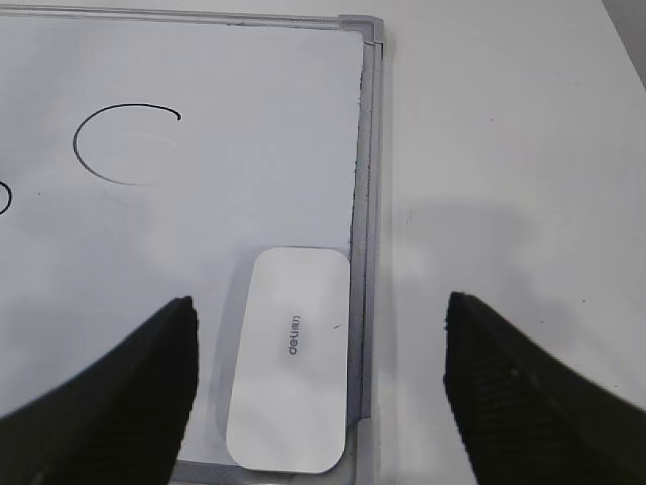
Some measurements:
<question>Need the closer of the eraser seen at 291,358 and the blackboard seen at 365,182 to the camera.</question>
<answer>The eraser.</answer>
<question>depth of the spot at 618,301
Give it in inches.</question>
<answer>13.3 inches.</answer>
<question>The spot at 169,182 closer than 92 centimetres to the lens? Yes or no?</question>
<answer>Yes.</answer>
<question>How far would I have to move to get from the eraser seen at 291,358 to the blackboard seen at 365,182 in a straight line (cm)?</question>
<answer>17.0 centimetres.</answer>
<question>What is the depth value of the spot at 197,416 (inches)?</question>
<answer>11.3 inches.</answer>
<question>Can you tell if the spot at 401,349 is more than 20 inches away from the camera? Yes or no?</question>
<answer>No.</answer>
